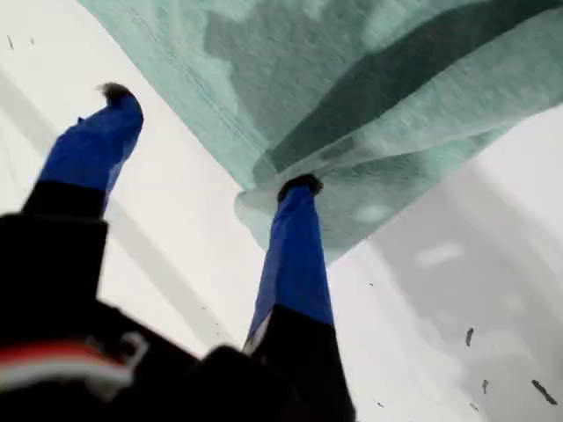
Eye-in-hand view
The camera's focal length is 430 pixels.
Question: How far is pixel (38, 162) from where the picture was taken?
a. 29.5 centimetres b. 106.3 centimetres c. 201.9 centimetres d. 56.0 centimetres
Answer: a. 29.5 centimetres

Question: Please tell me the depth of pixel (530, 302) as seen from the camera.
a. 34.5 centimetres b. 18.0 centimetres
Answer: b. 18.0 centimetres

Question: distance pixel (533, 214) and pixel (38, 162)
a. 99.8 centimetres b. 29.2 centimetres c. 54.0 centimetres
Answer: b. 29.2 centimetres

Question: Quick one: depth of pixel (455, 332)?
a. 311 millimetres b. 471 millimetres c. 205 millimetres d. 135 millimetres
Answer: c. 205 millimetres

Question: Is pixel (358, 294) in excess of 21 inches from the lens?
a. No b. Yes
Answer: a. No

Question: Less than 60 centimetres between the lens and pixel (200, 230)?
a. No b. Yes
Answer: b. Yes

